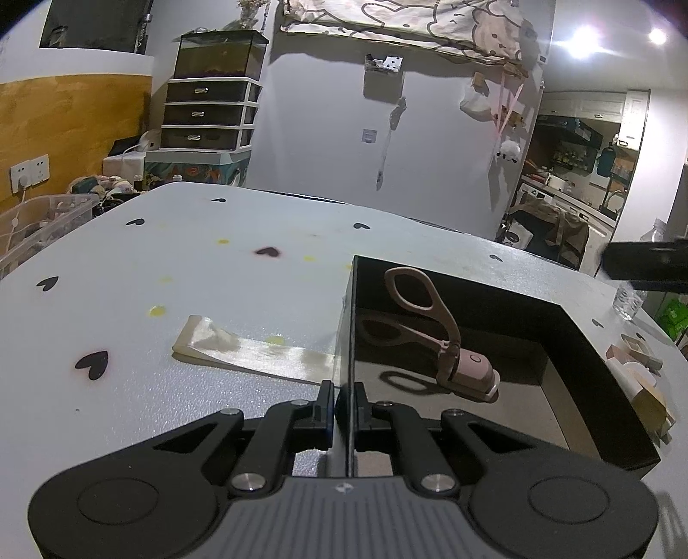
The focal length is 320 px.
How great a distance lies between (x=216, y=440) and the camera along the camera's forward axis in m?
0.07

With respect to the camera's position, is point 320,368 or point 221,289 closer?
point 320,368

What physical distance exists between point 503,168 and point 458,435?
1.43 m

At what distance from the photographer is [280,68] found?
1.00 m

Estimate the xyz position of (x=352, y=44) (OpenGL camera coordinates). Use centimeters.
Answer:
(3.4, 105.4, -93.0)

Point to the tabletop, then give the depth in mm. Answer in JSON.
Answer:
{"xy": [172, 267], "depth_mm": 307}

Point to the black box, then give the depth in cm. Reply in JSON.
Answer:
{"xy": [584, 358], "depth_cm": 20.9}

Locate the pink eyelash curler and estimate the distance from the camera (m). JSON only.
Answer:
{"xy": [447, 344], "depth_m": 0.234}

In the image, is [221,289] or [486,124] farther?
[486,124]

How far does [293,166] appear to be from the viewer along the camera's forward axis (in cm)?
123.3

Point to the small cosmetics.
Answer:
[641, 374]

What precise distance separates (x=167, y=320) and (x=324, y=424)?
20.1cm

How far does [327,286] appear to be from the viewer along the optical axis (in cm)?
33.6

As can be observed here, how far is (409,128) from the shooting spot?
44.18 inches

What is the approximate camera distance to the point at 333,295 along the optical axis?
1.056ft

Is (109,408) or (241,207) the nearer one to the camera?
(109,408)

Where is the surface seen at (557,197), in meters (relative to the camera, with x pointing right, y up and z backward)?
(1.923, 1.049, -2.281)

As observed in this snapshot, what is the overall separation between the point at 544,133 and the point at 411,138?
2.84 meters

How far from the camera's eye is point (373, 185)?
126.2 centimetres

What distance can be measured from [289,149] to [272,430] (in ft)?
4.39

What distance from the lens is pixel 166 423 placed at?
6.41 inches
